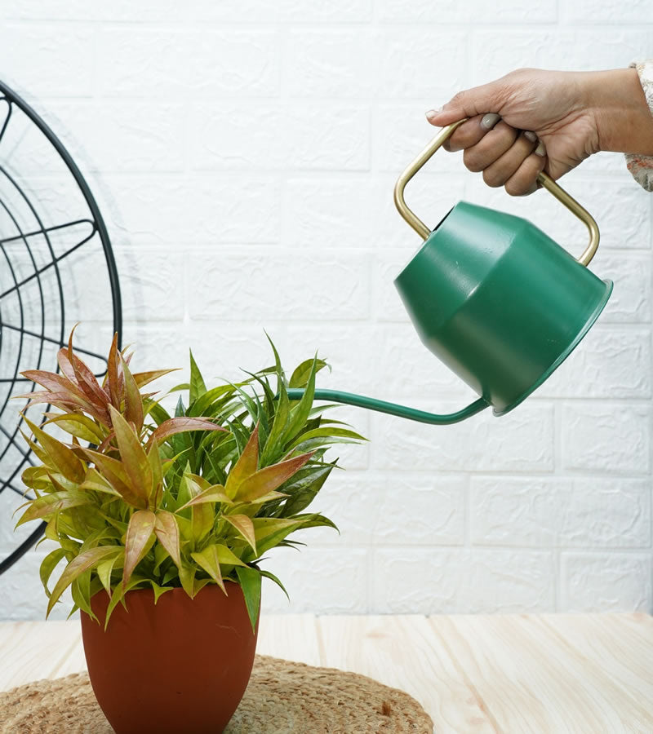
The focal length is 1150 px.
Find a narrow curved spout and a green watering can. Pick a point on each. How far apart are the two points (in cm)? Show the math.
Narrow curved spout: at (393, 406), depth ≈ 87.0 cm
Green watering can: at (491, 298), depth ≈ 80.4 cm
Gap in the image plane ≈ 10.1 cm
Depth gap = 87.0 - 80.4 = 6.6 cm
Total distance = √(gap in the image plane² + depth gap²) = √(10.1² + 6.6²) = 12.1 cm
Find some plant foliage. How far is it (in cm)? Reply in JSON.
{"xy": [173, 476], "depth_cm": 86.4}
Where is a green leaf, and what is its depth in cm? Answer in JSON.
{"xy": [132, 457], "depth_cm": 76.2}
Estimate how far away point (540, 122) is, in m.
0.952
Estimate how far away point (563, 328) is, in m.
0.804
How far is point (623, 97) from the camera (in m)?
0.978
